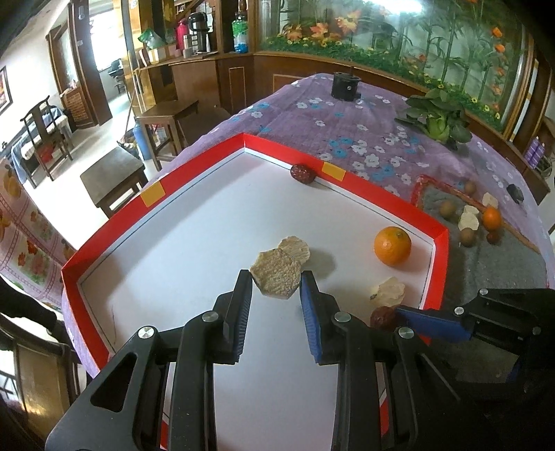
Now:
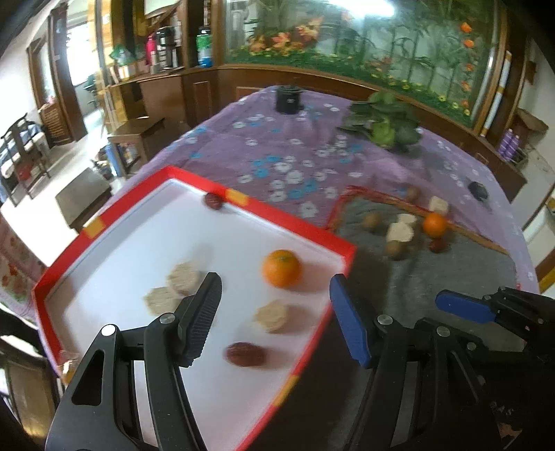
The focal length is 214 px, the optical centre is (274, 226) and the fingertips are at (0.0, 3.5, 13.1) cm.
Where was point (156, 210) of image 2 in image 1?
[231, 179]
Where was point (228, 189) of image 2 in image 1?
[323, 162]
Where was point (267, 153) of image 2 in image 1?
[339, 135]
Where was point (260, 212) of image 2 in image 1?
[356, 190]
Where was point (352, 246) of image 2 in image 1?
[445, 229]
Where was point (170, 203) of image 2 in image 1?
[248, 173]
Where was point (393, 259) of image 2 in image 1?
[465, 245]
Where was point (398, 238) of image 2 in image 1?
[470, 226]
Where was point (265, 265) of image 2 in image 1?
[378, 242]
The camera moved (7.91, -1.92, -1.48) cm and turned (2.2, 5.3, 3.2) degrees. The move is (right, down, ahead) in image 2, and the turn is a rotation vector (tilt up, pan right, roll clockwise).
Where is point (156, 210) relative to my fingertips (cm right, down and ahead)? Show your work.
Same point in image 1: (231, 179)
Lens distortion: too large to triangulate
Estimated depth ≈ 24.2 cm
Right of the camera ≈ -15.0 cm
Down from the camera ≈ -2.1 cm
From the fingertips = (right, down, depth) − fingertips = (-15.0, -2.1, 24.2) − (0.0, 3.5, 13.1) = (-15.0, -5.6, 11.1) cm
Between the fingers? no
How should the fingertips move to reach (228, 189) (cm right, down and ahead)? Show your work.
Same point in image 1: (323, 162)
Lens distortion: small
Corrected for the turn = (323, 162) rotated by (-2.2, -5.3, -3.2) degrees = (299, 170)
Disparity in x = 299 − 228 = 71 px
Pixels from centre = 299 − 274 = 25 px
Depth = (focal length × move right − pixels from centre × move ahead) / disparity = (214 × 7.91 − 25 × (-1.48)) / 71 = (1692.74 − (-37)) / 71 = 1729.74 / 71 = 24.4 cm
Right of the camera ≈ -5.4 cm
Down from the camera ≈ -4.3 cm
From the fingertips = (right, down, depth) − fingertips = (-5.4, -4.3, 24.4) − (0.0, 3.5, 13.1) = (-5.4, -7.8, 11.3) cm
Between the fingers? no
